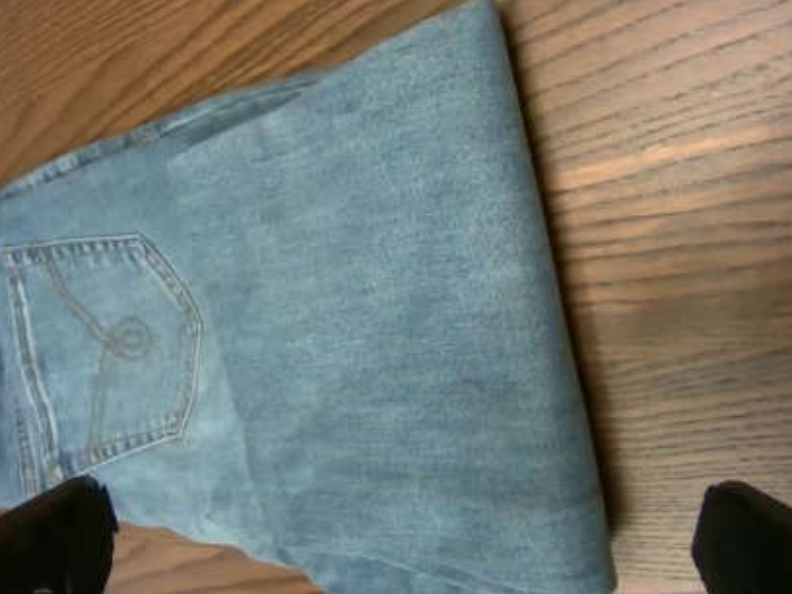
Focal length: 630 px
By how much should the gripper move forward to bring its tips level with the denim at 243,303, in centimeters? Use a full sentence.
The remaining forward travel before the fingers are even with the denim at 243,303 is 18.9 cm.
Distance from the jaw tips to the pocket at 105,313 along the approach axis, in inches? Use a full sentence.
Along where the gripper points, the separation between its tips and the pocket at 105,313 is 9.6 in.
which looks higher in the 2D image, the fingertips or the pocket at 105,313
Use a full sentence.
In the 2D image, the pocket at 105,313 appears higher than the fingertips.
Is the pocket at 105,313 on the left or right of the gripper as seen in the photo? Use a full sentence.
To bring the tool in line with the pocket at 105,313, nudge it left.
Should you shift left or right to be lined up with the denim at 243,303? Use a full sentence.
Relative to the end effector, the denim at 243,303 falls on the left.
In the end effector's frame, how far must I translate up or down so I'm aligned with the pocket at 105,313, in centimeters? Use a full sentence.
The up/down move of the end effector in its own frame that lines it up with the pocket at 105,313 is 9.2 cm down.
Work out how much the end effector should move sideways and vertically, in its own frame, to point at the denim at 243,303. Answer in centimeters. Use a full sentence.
The alignment correction needed for the denim at 243,303 in the gripper's own frame is 7.6 cm left and 5.9 cm down.
